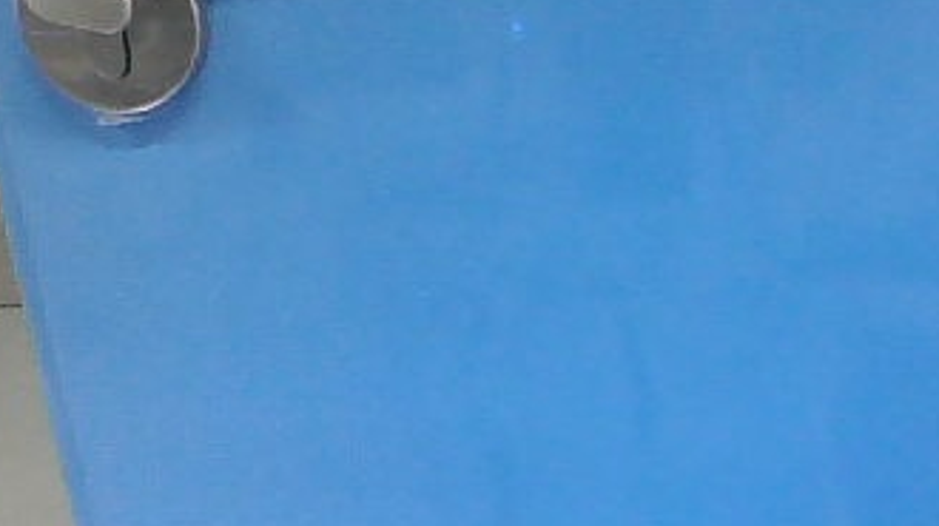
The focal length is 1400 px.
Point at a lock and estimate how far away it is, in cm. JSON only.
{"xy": [109, 21], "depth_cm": 38.8}
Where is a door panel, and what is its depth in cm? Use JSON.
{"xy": [926, 317], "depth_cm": 43.6}
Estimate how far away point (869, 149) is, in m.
0.413
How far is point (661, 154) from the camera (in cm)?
41.4
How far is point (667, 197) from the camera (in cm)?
42.0
